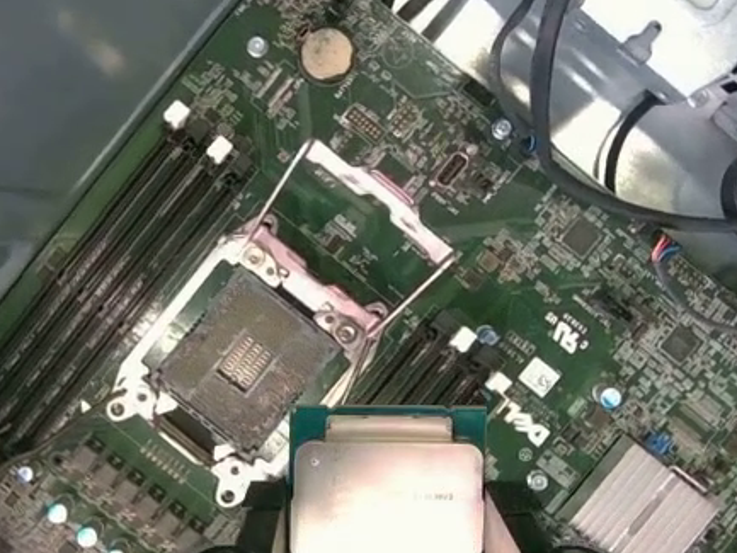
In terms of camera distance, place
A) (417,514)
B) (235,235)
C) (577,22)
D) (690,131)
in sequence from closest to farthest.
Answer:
1. (417,514)
2. (577,22)
3. (235,235)
4. (690,131)

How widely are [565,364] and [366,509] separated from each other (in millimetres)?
151

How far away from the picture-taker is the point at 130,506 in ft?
0.882

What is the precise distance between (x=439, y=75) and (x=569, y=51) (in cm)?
5.9

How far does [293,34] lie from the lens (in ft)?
0.852

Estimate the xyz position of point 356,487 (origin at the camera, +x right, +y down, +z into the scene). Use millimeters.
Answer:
(-3, 46, 148)

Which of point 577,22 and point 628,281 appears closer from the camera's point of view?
point 577,22

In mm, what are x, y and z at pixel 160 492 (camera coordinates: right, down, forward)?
(-84, 87, 272)

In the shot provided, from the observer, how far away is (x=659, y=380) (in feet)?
0.907

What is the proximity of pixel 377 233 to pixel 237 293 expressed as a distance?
60 millimetres

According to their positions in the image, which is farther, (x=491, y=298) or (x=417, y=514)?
(x=491, y=298)

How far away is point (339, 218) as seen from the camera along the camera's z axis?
26.7 cm

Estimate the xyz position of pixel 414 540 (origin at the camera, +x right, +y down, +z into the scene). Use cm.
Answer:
(1.0, 5.7, 14.9)

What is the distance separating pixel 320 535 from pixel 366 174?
153 millimetres

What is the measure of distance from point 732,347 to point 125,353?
24.5 cm

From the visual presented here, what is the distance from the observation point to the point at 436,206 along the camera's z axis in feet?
0.880

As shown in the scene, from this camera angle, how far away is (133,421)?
27.0 cm

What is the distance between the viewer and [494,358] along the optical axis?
0.831ft

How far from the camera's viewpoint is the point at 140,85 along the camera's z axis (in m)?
0.242

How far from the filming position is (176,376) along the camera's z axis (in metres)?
0.267

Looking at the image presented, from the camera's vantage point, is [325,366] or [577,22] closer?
[577,22]

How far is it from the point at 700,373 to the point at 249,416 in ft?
0.600

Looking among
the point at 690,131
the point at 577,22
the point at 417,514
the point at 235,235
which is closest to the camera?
the point at 417,514
